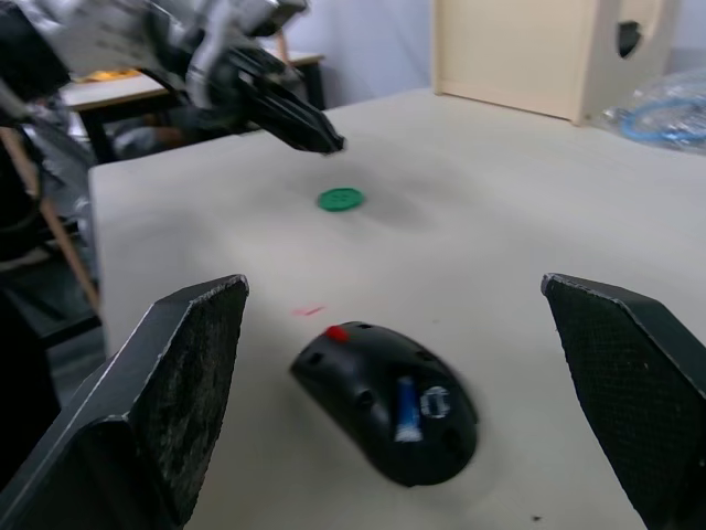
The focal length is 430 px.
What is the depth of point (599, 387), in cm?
8.0
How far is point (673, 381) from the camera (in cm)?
6.1
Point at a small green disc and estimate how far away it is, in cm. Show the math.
Location: (339, 199)
Opposite edges: (318, 199), (364, 199)
Size in the image = 364 - 318 = 46 px
Physical size ~ 4.7 cm
Depth = focal length * physical size / size in the image = 430 * 4.7 / 46 = 43.9 cm
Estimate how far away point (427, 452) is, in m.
0.186
